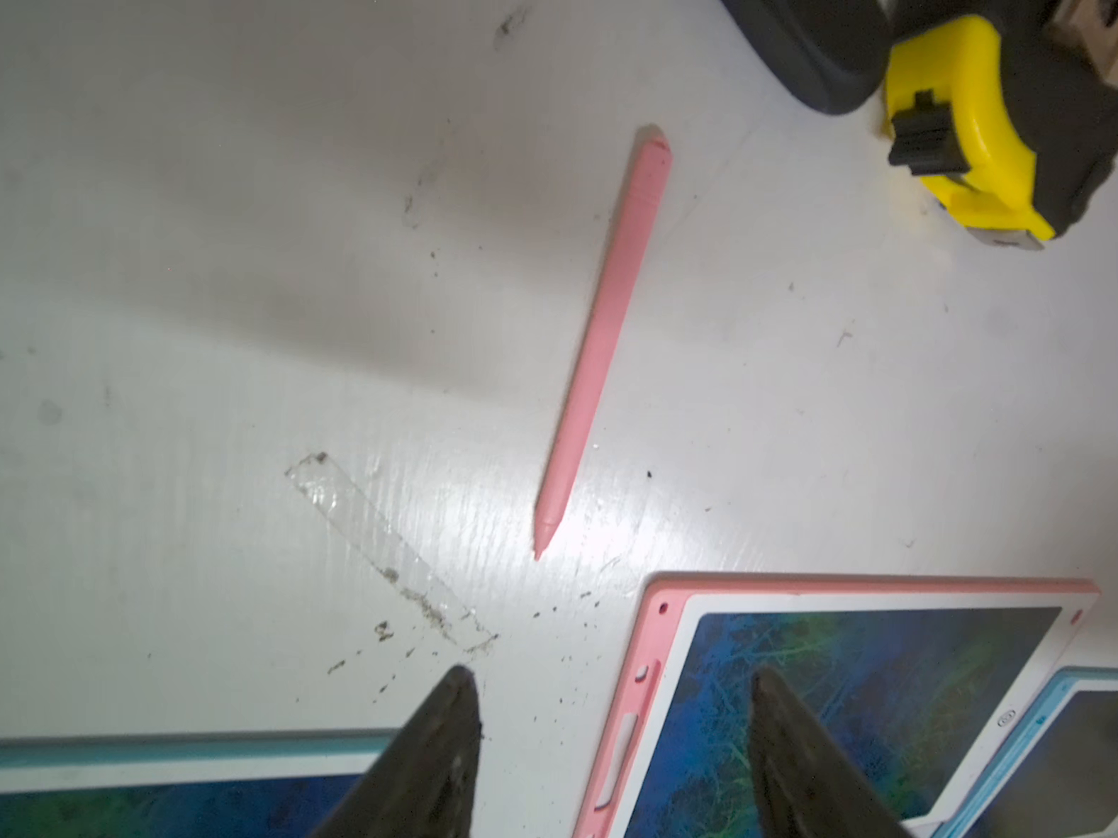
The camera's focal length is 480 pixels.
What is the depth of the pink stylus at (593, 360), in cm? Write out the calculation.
Actual size ≈ 12.4 cm
Edge pixels: (535, 557), (660, 136)
Size in pixels = √((660 - 535)² + (557 - 136)²) = 439 px
Depth = focal length · actual size / size in pixels = 480 · 12.4 / 439 = 13.6 cm
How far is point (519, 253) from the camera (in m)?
0.12
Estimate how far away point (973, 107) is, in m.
0.12
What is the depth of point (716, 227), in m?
0.14
